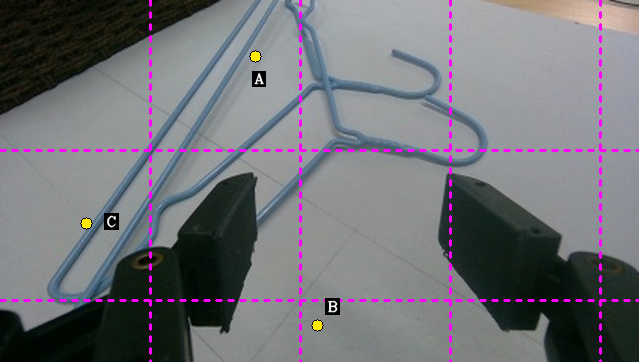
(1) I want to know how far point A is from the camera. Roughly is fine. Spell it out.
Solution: Thirty centimetres.
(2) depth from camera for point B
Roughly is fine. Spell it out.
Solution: Sixteen centimetres.
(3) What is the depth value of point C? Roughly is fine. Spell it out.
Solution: Twenty centimetres.
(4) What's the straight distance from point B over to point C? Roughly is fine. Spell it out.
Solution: Fifteen centimetres.
